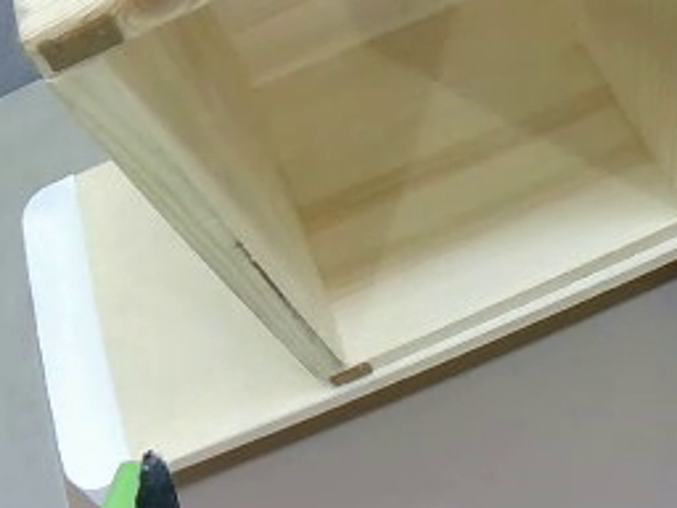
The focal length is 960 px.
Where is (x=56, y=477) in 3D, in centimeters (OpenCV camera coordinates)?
(-42.3, 33.1, 136.4)

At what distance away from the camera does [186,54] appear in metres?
0.349

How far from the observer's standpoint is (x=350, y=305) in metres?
0.475

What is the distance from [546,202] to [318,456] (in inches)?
7.20

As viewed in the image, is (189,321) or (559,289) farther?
(189,321)

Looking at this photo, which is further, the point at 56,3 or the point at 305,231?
the point at 305,231

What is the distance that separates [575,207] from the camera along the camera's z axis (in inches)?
18.27

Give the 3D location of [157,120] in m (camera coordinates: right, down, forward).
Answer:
(-0.053, -0.038, 0.272)

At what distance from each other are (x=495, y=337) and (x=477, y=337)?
0.011 metres

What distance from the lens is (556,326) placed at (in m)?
0.508

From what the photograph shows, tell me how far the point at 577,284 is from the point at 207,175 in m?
0.226

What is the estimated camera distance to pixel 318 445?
0.516 m

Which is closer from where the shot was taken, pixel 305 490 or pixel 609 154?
pixel 609 154

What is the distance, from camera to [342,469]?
508 mm

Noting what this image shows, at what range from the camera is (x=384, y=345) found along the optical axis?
0.464 meters

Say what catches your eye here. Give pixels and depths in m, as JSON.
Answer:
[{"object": "white base board", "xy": [78, 355], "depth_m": 0.523}]

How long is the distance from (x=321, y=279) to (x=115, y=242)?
5.50 inches

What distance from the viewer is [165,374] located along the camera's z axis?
1.660ft
